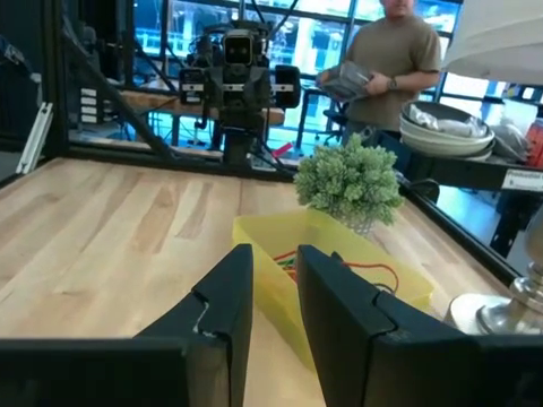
Between pixel (45, 180) and pixel (104, 248), how far is it (mm)? Return JSON. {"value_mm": 263}
Camera distance of pixel (378, 200) (mm)? Return JSON. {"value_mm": 475}
Not the pixel distance, the real one: how far is pixel (276, 330) from pixel (209, 278) (mm)? Return JSON. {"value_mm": 289}
what depth is pixel (45, 180) at
In mm, please. Return JSON. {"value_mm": 600}
How much distance separates the camera from pixel (209, 278) (mm)? Return JSON. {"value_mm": 80}
